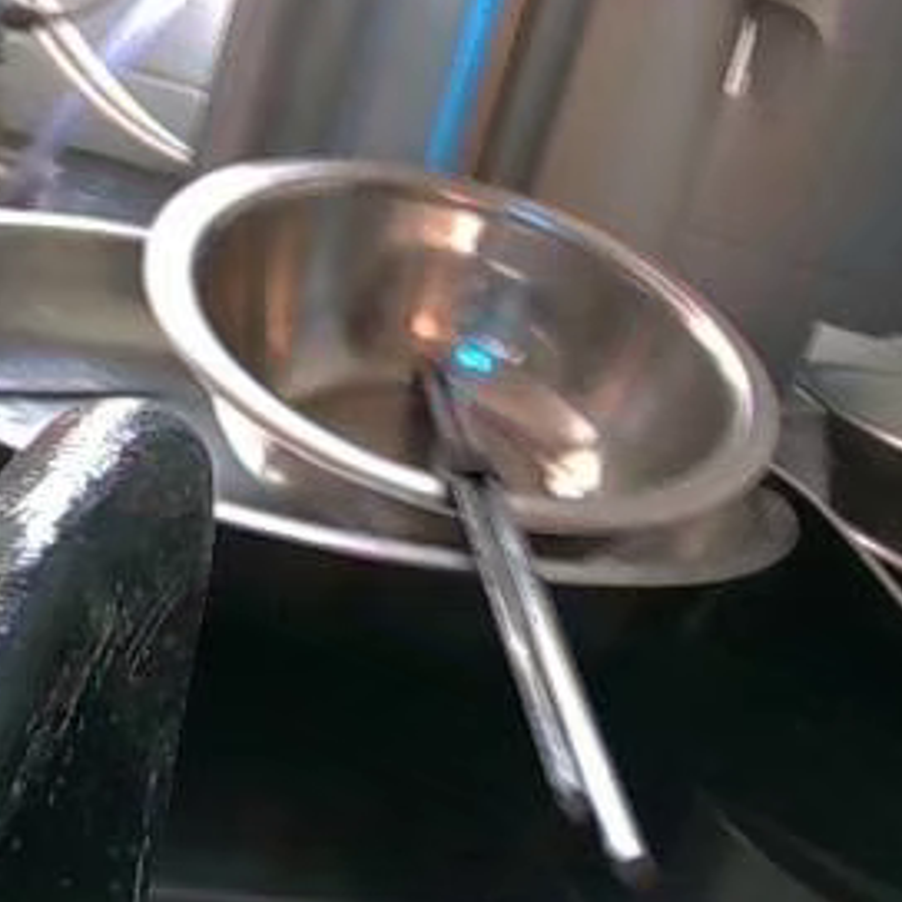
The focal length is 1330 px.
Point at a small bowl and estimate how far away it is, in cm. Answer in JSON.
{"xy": [303, 276], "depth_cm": 28.3}
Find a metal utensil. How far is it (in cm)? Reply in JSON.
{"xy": [538, 658], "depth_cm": 14.9}
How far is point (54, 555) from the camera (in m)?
0.072
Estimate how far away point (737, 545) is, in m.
0.237
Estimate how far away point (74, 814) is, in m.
0.067
